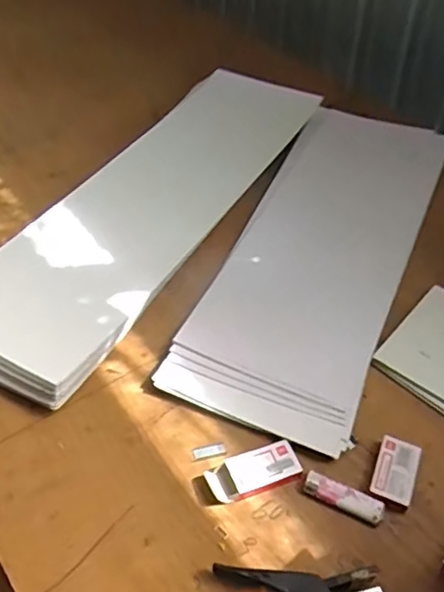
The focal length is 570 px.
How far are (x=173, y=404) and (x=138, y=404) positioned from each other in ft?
0.128

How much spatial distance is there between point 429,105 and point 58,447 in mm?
996

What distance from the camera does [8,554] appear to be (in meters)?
0.507

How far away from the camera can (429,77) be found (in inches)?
45.90

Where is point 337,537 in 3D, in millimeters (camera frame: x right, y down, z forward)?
(107, 225, 532)

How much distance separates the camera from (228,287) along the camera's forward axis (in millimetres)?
739

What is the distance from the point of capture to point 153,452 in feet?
1.925

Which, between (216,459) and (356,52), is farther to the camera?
(356,52)

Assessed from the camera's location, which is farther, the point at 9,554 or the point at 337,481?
the point at 337,481

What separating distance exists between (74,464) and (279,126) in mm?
638

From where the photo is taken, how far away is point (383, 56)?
3.915ft

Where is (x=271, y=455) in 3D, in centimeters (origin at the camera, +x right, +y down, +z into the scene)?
(4.9, 16.0, 57.5)

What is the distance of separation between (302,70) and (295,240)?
65.7cm

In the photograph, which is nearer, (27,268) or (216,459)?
(216,459)

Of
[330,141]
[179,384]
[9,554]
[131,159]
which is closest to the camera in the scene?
[9,554]

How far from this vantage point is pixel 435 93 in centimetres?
116.8

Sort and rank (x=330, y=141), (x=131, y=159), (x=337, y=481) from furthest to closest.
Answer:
(x=330, y=141), (x=131, y=159), (x=337, y=481)

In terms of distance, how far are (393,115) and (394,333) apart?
69.6 cm

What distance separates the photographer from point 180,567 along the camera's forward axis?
0.505m

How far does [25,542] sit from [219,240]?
0.448 metres

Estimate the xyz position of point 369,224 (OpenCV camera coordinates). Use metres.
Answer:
(0.218, -0.106, 0.867)

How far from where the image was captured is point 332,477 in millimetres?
571

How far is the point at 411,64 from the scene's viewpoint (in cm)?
116.9
